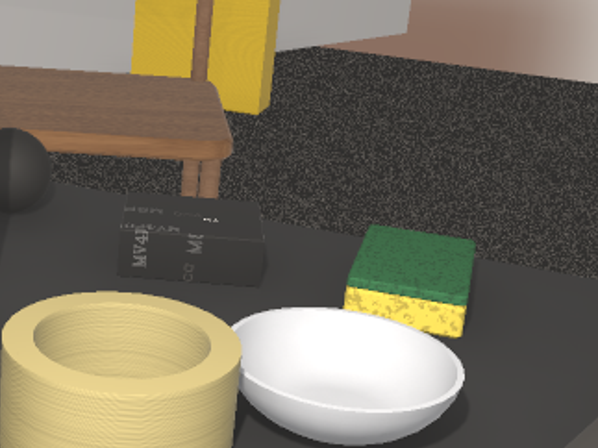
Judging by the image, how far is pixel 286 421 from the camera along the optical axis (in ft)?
1.683

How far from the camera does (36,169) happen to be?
752mm

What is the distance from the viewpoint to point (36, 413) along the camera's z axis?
1.517 feet

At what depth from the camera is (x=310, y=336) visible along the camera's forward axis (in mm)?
595
